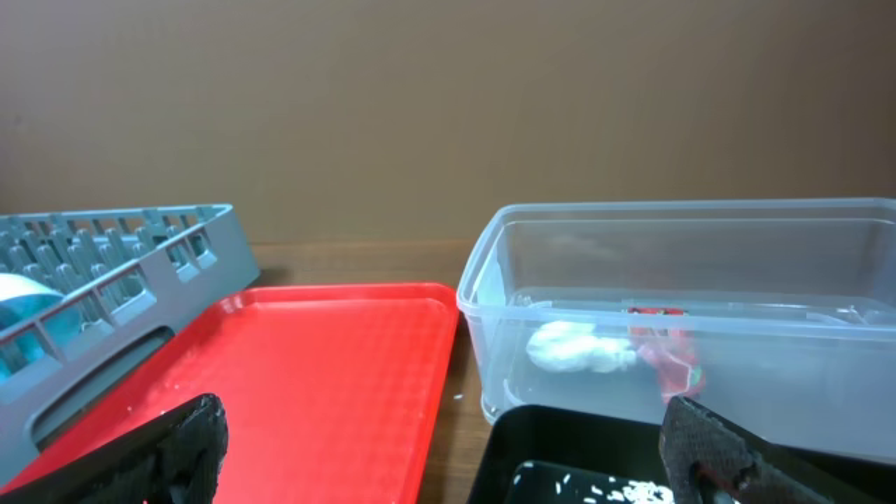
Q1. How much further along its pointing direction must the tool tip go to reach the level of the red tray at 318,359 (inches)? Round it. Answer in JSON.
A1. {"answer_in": 11}

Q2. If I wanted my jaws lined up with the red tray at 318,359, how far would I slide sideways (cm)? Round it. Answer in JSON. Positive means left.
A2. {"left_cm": 12}

